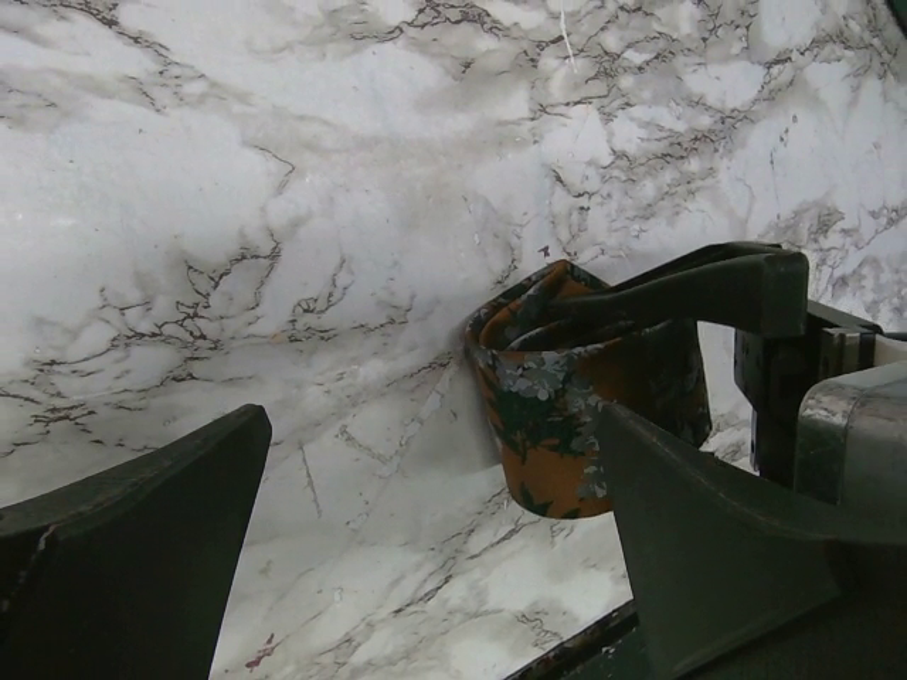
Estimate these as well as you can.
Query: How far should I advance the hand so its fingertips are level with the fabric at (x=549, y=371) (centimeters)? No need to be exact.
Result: About 4 centimeters
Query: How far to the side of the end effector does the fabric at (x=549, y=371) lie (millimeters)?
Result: 39 millimeters to the right
